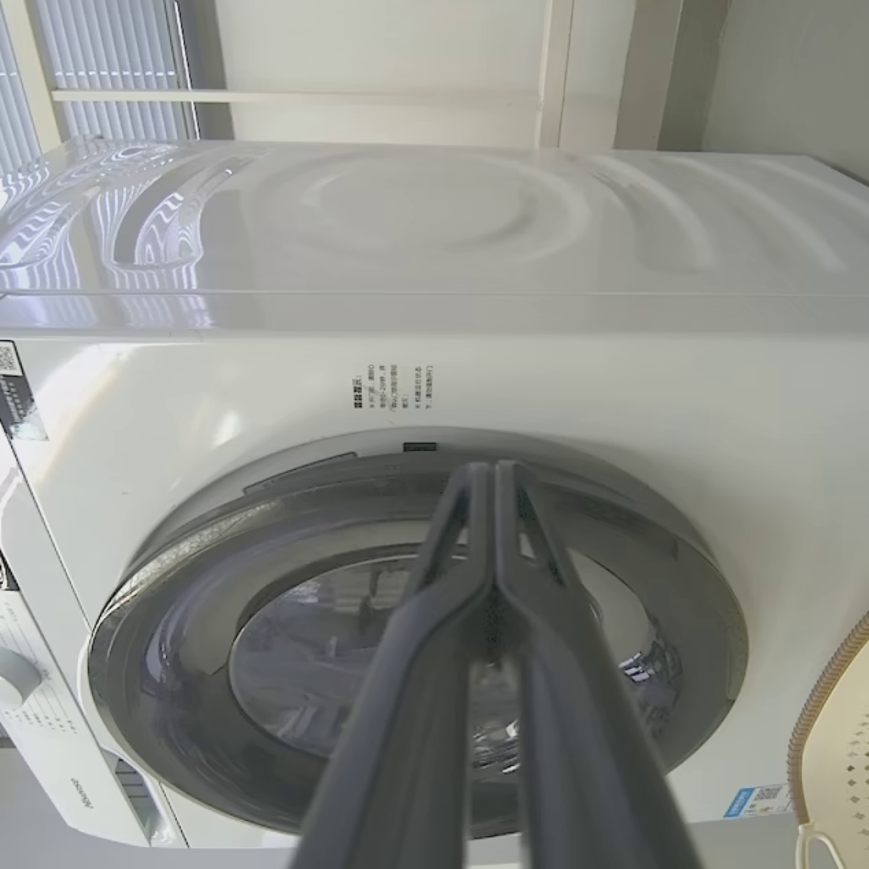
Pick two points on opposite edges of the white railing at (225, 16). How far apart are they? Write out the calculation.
True span ≈ 74.5 cm
Edges: (4, 16), (572, 16)
Span in the image = 572 - 4 = 568 px
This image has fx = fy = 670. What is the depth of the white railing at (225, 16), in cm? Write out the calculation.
Depth = focal length × true span / span in the image = 670 × 74.5 / 568 = 87.9 cm
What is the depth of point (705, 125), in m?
0.926
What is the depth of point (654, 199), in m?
0.527
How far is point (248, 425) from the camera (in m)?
0.367
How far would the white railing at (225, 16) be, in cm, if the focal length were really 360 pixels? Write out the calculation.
Depth = focal length × true span / span in the image = 360 × 74.5 / 568 = 47.2 cm
